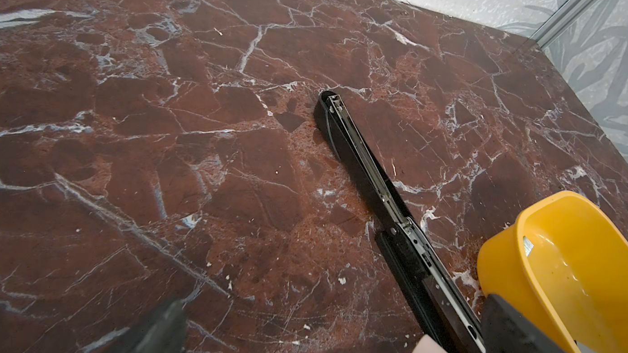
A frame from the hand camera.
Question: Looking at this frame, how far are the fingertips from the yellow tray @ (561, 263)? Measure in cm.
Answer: 37.2 cm

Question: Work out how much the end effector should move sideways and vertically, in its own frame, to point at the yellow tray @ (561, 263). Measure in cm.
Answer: 26.4 cm right, then 18.6 cm down

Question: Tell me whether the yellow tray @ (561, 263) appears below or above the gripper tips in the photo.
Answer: above

